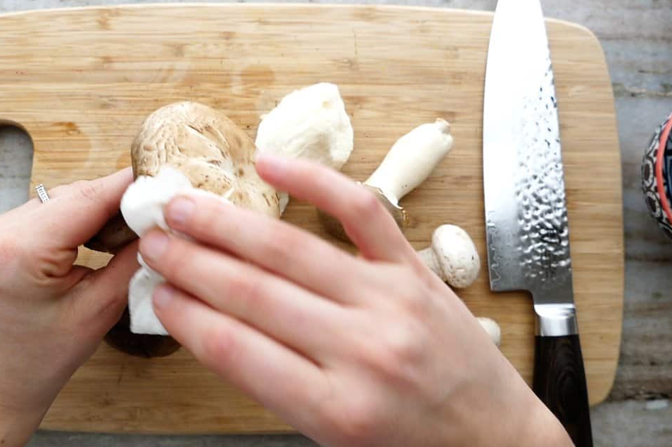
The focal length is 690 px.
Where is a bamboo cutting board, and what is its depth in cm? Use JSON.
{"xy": [245, 80], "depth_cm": 38.1}
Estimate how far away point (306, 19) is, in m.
0.39
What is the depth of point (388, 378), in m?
0.23
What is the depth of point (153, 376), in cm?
37.6
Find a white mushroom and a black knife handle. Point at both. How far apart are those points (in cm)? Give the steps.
White mushroom: at (402, 171), depth ~ 36.1 cm
Black knife handle: at (563, 384), depth ~ 35.9 cm
Difference across the image ~ 13.8 cm
Depth difference = 36.1 - 35.9 = 0.2 cm
Total distance = sqrt(difference across the image**2 + depth difference**2) = sqrt(13.8**2 + 0.2**2) = 13.8 cm
